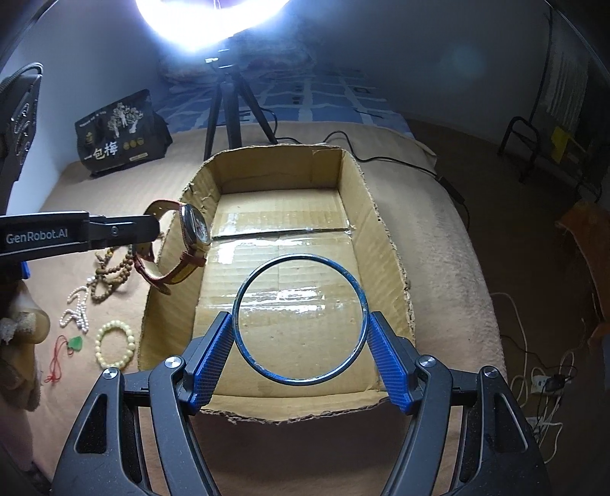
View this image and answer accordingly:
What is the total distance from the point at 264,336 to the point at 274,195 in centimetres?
17.7

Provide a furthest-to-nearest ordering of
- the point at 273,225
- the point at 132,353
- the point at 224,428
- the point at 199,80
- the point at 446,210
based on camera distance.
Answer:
the point at 199,80 → the point at 446,210 → the point at 273,225 → the point at 132,353 → the point at 224,428

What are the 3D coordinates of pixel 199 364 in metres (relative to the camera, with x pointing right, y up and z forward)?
(-0.037, -0.041, 0.074)

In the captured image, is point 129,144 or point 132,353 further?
point 129,144

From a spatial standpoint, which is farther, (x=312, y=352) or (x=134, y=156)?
(x=134, y=156)

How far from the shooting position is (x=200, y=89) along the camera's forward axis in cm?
78.1

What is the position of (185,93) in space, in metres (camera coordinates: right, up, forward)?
(-0.506, 0.708, 0.771)

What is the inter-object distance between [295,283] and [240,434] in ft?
0.47

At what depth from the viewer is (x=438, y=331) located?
18.6 centimetres

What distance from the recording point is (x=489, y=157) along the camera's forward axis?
1082 mm

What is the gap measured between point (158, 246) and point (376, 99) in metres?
0.76

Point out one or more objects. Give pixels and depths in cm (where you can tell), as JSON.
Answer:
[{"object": "cardboard box", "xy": [385, 244], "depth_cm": 17.4}, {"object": "blue bangle", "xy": [299, 320]}]

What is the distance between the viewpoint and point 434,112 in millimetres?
1232

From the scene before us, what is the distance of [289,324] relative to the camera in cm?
19.0

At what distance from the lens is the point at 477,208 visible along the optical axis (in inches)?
30.94

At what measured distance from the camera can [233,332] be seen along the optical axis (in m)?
0.11

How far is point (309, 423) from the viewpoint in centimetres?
14.6

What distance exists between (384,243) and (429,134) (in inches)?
57.63
